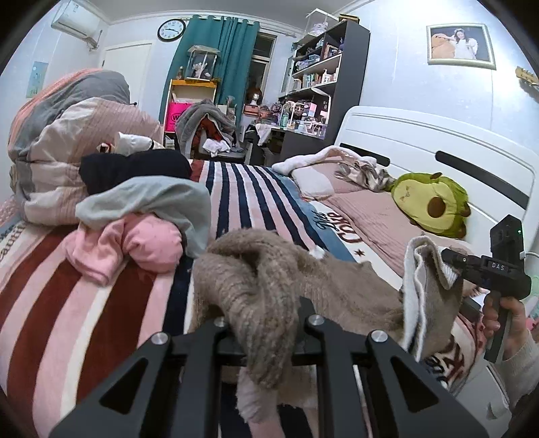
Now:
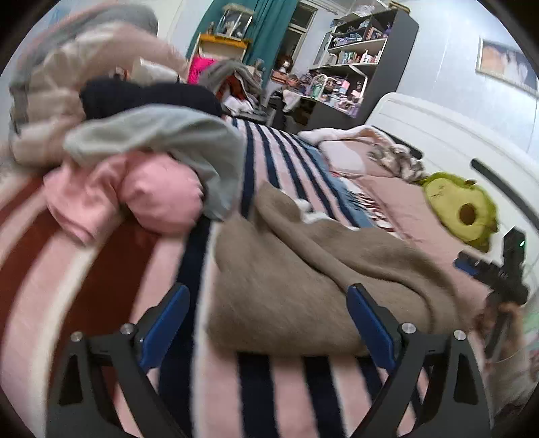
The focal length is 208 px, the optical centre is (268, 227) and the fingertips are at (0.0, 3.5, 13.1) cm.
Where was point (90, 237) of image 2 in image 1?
[106, 278]
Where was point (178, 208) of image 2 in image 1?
[165, 253]
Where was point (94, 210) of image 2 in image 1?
[106, 259]
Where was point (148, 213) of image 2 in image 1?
[144, 258]
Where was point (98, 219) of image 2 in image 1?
[110, 266]
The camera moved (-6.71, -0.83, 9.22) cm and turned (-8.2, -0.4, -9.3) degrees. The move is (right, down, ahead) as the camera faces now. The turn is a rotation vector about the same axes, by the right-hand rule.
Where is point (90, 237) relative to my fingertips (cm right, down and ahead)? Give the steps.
Match in image 1: (106, 278)
Lens distortion: too large to triangulate
Estimated depth ≈ 17.6 cm
Right of the camera ≈ -20.9 cm
Down from the camera ≈ 1.1 cm
From the fingertips = (right, down, depth) - fingertips = (-20.9, 1.1, 17.6) - (0.0, 3.5, 13.1) = (-20.9, -2.4, 4.5) cm
Between the fingers? no
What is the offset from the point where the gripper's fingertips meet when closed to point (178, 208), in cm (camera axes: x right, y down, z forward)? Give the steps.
Match in image 1: (165, 253)
Lens distortion: too large to triangulate
Estimated depth ≈ 23.8 cm
Right of the camera ≈ -11.1 cm
Down from the camera ≈ -2.4 cm
From the fingertips = (right, down, depth) - fingertips = (-11.1, -2.4, 23.8) - (0.0, 3.5, 13.1) = (-11.1, -5.9, 10.7) cm
Between the fingers? no
